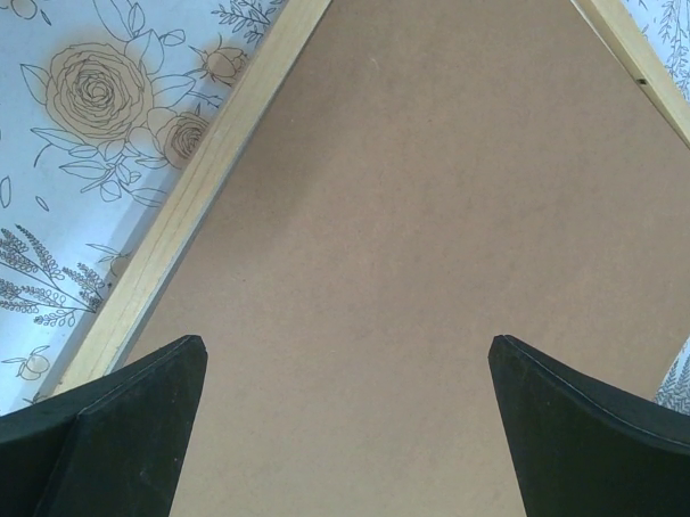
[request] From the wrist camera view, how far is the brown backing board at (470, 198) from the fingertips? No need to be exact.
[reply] about 17 centimetres
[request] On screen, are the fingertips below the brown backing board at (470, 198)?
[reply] yes
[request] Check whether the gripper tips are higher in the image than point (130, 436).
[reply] yes
